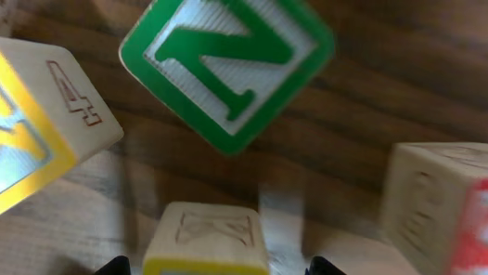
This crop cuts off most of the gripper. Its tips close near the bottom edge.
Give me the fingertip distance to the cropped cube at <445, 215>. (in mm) Approximately 64 millimeters.
